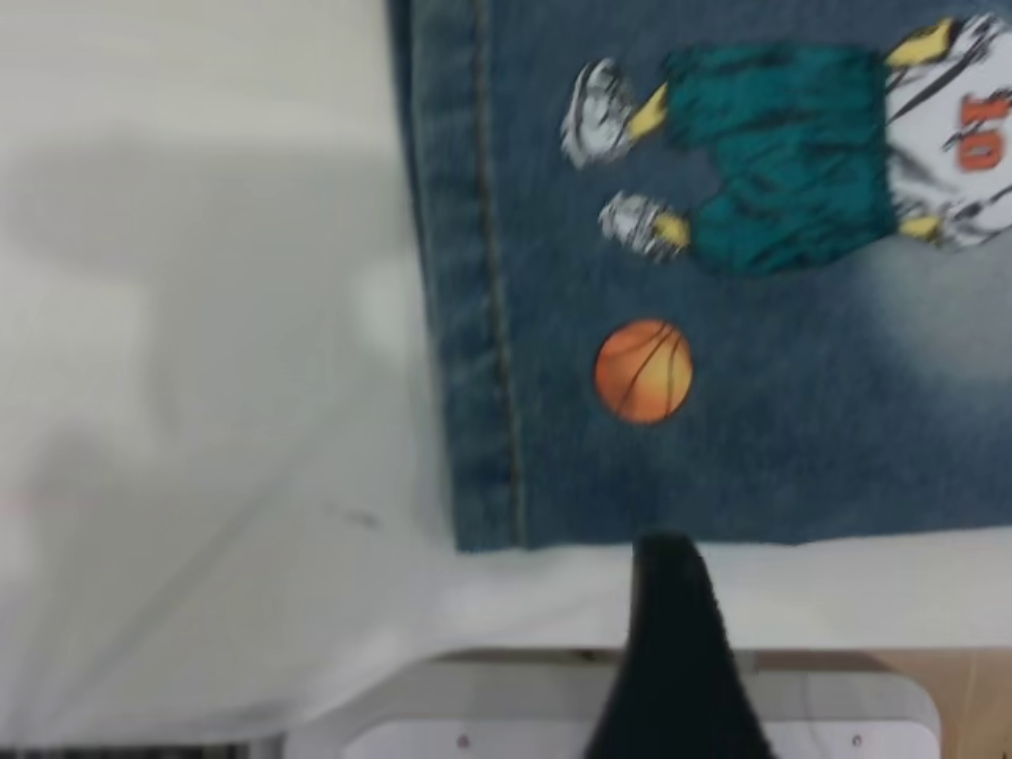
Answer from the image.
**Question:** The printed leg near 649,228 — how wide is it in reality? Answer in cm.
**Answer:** 1.4 cm.

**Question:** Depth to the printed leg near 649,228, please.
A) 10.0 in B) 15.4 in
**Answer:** A

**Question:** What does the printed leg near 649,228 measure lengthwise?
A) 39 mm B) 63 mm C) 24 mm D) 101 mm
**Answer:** C

